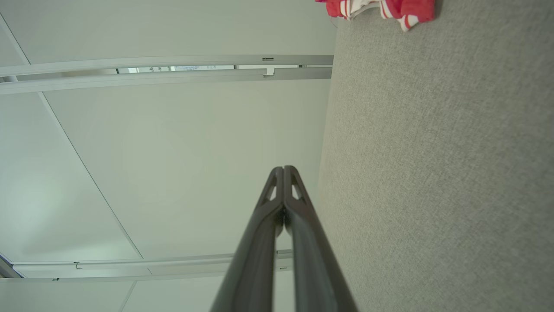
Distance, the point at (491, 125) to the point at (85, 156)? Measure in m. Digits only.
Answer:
1.154
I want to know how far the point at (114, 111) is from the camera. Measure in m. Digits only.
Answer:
0.750
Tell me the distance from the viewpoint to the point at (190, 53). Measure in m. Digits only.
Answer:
0.669
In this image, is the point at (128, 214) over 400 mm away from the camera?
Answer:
Yep.
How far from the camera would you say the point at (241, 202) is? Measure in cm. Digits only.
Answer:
102.4
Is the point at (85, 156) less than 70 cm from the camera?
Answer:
Nope.
